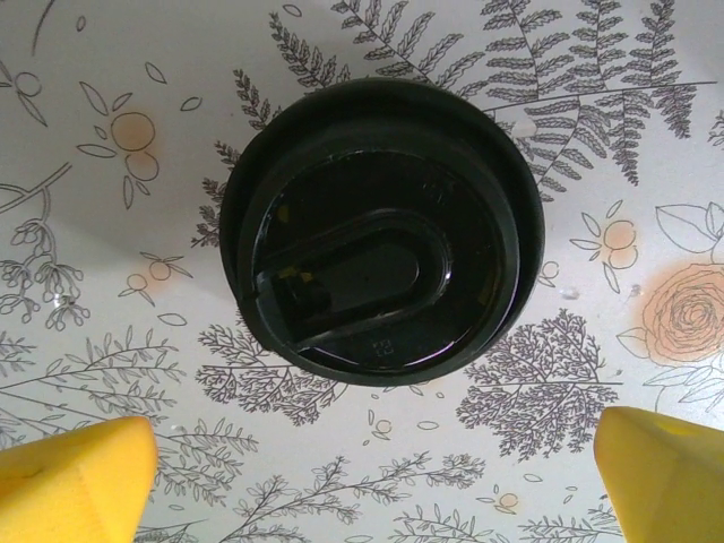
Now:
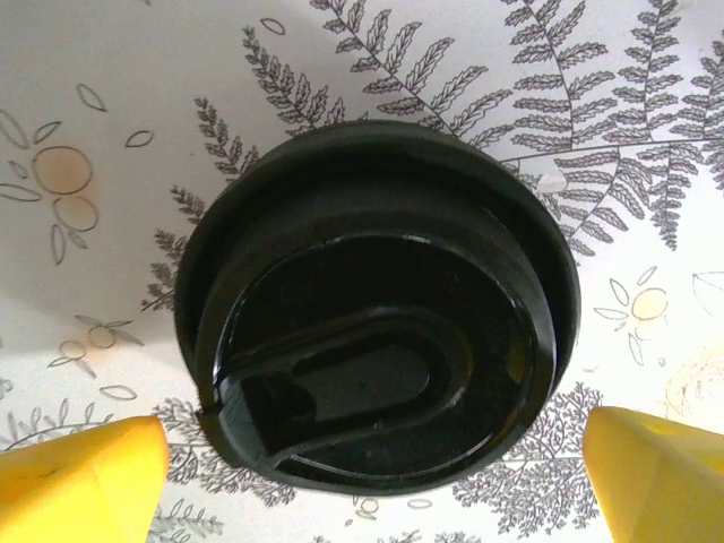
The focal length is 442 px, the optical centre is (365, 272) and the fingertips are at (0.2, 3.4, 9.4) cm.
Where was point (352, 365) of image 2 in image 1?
[358, 262]
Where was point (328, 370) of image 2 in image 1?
[339, 267]
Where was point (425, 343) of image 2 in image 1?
[414, 240]
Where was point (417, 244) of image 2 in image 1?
[404, 157]
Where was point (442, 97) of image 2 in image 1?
[428, 60]
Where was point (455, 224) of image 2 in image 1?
[432, 141]
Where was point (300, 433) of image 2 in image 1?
[319, 326]
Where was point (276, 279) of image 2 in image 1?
[298, 190]
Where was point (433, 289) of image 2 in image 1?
[417, 193]
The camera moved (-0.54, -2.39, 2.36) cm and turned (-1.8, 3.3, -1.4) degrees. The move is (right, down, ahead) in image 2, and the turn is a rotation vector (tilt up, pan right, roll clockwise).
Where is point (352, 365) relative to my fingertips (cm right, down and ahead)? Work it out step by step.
In image 1: (358, 262)
Lens distortion: small
Corrected for the turn = (358, 262) rotated by (1.8, -3.3, 1.4) degrees = (333, 248)
Parallax in y = 248 - 365 = -117 px
Pixels from centre = 248 - 272 = -24 px
Depth = (focal length × move down - pixels from centre × move ahead) / parallax = (442 × (-2.39) - (-24) × 2.36) / (-117) = (-1056.38 - (-56.64)) / (-117) = -999.74 / (-117) = 8.5 cm
Right of the camera = (x - centre x) × depth / focal length = (352 - 365) × 8.5 / 442 = -0.2 cm
Down from the camera = (y - centre y) × depth / focal length = (365 - 272) × 8.5 / 442 = 1.8 cm
Offset = (right, down, depth) - fingertips = (-0.2, 1.8, 8.5) - (0.2, 3.4, 9.4) = (-0.4, -1.6, -0.9) cm
Between the fingers? no
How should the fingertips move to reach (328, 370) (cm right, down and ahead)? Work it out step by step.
In image 1: (339, 267)
Lens distortion: small
Corrected for the turn = (339, 267) rotated by (1.8, -3.3, 1.4) degrees = (314, 252)
Parallax in y = 252 - 370 = -118 px
Pixels from centre = 252 - 272 = -20 px
Depth = (focal length × move down - pixels from centre × move ahead) / parallax = (442 × (-2.39) - (-20) × 2.36) / (-118) = (-1056.38 - (-47.2)) / (-118) = -1009.18 / (-118) = 8.6 cm
Right of the camera = (x - centre x) × depth / focal length = (328 - 365) × 8.6 / 442 = -0.7 cm
Down from the camera = (y - centre y) × depth / focal length = (370 - 272) × 8.6 / 442 = 1.9 cm
Offset = (right, down, depth) - fingertips = (-0.7, 1.9, 8.6) - (0.2, 3.4, 9.4) = (-0.9, -1.5, -0.8) cm
Between the fingers? maybe
